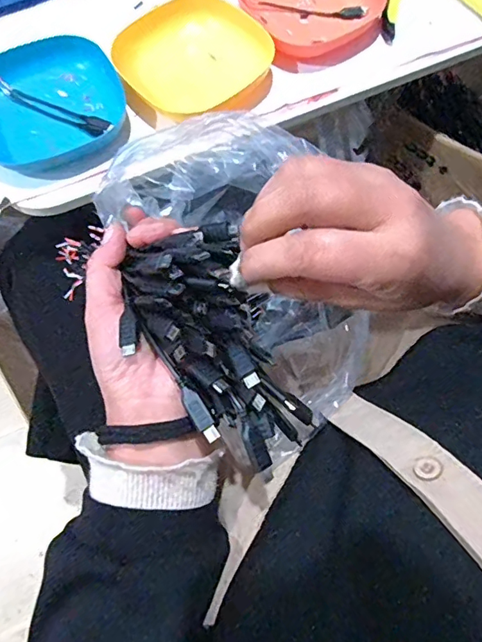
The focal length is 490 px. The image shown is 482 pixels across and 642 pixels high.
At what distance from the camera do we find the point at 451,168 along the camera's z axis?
602 millimetres

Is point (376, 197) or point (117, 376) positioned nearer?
point (376, 197)

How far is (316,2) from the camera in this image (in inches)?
20.07

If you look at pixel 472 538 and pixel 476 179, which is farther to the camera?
pixel 476 179

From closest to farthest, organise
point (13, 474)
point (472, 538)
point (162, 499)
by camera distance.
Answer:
point (472, 538), point (162, 499), point (13, 474)

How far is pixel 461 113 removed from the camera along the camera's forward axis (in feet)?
2.284

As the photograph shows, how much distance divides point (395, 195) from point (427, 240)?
0.025 meters

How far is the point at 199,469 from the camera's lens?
0.257 meters

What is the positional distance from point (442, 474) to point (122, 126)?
1.313 ft

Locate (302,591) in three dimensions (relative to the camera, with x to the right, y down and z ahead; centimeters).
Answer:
(3.4, 14.7, 27.2)

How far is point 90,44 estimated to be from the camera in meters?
0.456

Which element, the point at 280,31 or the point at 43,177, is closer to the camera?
the point at 43,177

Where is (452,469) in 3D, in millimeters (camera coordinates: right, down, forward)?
(91, 64, 210)

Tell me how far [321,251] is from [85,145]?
0.330m

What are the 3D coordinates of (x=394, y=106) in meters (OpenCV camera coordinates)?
(0.196, -0.275, 0.602)

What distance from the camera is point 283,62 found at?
0.475 m

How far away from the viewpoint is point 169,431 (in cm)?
25.5

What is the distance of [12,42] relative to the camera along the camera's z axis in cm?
50.7

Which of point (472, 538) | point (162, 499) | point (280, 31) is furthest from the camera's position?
point (280, 31)

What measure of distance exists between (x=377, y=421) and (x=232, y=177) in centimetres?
20.2

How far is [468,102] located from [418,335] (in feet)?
1.956

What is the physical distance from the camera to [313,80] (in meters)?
0.480

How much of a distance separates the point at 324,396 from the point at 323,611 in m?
0.113
